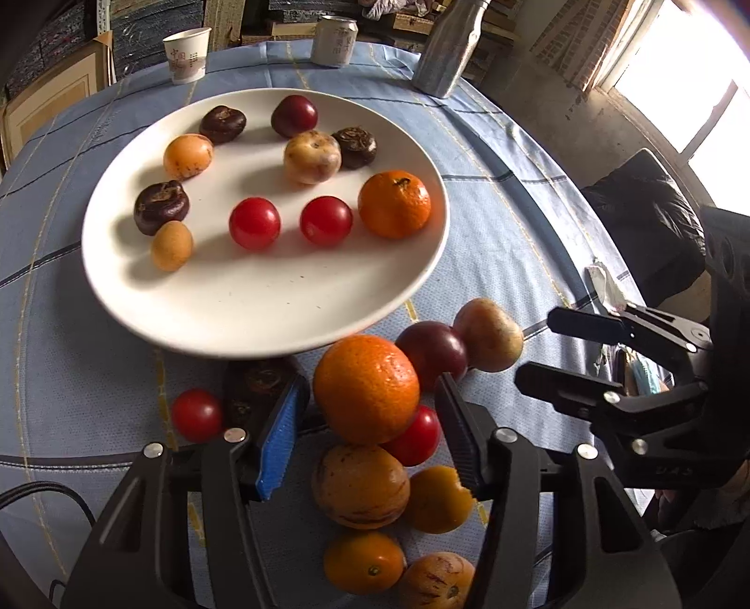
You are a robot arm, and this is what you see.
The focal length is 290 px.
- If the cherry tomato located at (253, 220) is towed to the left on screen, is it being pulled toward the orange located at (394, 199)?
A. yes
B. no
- B
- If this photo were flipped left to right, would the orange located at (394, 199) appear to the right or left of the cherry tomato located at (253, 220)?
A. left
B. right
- A
